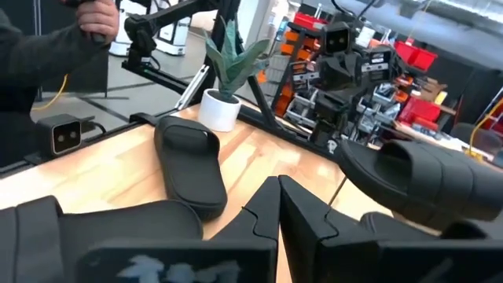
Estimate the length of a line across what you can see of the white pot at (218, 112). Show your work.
Actual size ~ 9.1 cm
Edge pixels: (200, 105), (237, 116)
Size in the image = sqrt((237 - 200)**2 + (116 - 105)**2) = 39 px
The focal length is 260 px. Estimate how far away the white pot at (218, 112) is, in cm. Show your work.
Depth = focal length * actual size / size in the image = 260 * 9.1 / 39 = 60.7 cm
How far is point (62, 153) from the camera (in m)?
0.356
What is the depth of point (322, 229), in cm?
6.1
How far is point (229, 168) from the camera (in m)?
0.480
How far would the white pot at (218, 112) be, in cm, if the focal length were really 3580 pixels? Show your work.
Depth = focal length * actual size / size in the image = 3580 * 9.1 / 39 = 835.3 cm
